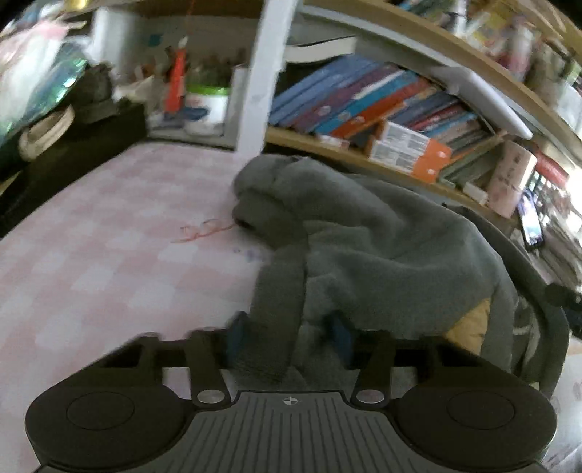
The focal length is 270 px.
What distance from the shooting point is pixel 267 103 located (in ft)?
1.254

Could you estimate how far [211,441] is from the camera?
0.142 feet

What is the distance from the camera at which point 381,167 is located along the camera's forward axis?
45.1 centimetres

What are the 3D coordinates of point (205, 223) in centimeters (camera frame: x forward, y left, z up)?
(24.9, 8.2, 2.6)

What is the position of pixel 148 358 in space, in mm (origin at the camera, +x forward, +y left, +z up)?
(70, 44, -33)

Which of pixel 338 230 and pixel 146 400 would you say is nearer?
pixel 146 400

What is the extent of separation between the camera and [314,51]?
1.179 ft

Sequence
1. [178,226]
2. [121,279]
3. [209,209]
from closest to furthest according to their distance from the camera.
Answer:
[121,279], [178,226], [209,209]

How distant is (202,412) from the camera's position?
0.052m

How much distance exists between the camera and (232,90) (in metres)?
0.431

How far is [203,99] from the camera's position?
428mm

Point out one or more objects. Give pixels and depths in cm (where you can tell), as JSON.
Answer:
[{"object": "crumpled grey fleece garment", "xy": [378, 247], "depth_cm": 17.9}, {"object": "dark bench", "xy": [66, 146]}, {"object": "pink cylinder", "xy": [509, 182], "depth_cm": 42.5}, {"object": "pink checked mat", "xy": [109, 247], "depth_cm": 18.9}, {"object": "white post", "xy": [258, 73], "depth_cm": 35.0}]

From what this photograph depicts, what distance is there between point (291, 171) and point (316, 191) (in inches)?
1.17

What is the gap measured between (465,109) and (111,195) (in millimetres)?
624

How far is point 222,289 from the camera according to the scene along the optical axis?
0.619 feet

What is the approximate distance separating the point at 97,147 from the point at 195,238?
254 mm

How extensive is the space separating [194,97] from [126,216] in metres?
0.323

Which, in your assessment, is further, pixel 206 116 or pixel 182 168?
pixel 206 116
